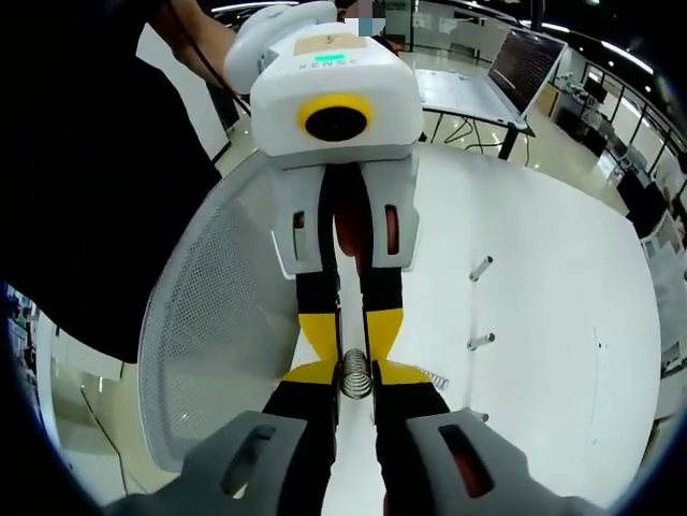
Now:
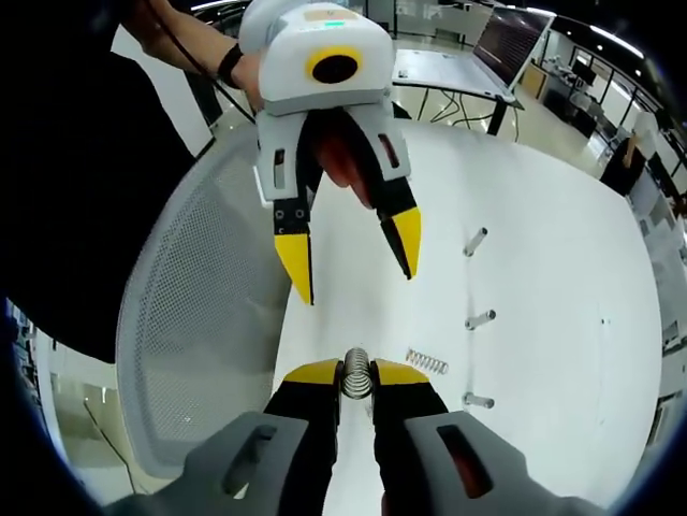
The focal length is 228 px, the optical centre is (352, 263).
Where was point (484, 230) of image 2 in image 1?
[490, 258]
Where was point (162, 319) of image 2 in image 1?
[184, 326]
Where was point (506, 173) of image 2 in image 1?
[515, 198]
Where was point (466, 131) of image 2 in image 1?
[479, 156]
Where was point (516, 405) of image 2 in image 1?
[510, 422]
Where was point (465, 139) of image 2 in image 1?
[477, 163]
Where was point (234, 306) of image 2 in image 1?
[251, 317]
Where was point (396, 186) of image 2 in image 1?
moved
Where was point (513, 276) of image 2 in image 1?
[515, 301]
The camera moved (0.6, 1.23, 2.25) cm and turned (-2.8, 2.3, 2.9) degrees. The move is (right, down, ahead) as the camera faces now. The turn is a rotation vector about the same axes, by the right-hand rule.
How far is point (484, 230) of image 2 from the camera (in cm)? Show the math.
In image 1: (490, 258)
Lens distortion: too large to triangulate
Depth ≈ 25.5 cm
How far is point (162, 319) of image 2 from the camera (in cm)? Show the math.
In image 1: (184, 326)
Lens distortion: too large to triangulate
Depth ≈ 17.7 cm
